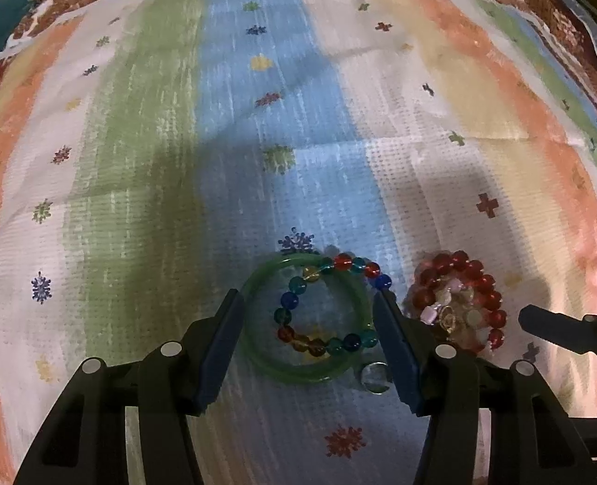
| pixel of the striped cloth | (466,128) |
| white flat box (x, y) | no white flat box in view |
